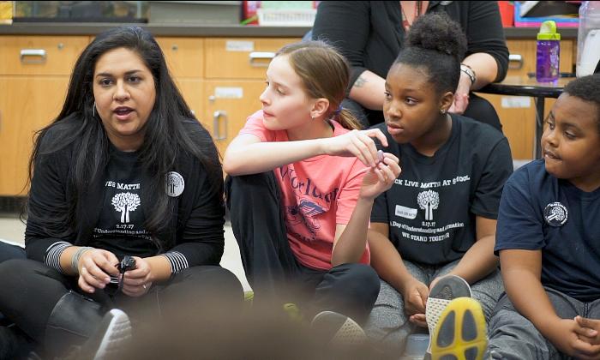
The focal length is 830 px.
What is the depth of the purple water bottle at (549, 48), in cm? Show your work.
Endpoints: (549, 20), (547, 83)
True size ≈ 20.0 cm
Size in the image = √((549 - 547)² + (83 - 20)²) = 63 px
Depth = focal length × true size / size in the image = 830 × 20.0 / 63 = 263.5 cm
